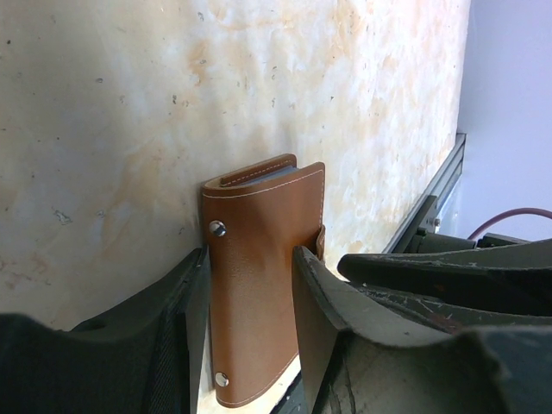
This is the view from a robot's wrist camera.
I'm trying to figure out how much farther back pixel (513, 234) is than pixel (351, 251). Any idea in cm?
37.7 cm.
Which is the closer of the two, pixel (9, 262) or pixel (479, 262)?
Pixel (9, 262).
I need to know if pixel (100, 35) is closer than 14 cm to the camera.
Yes.
Guess how far pixel (287, 294) is from the lens. I need it in cm.
18.1 cm.
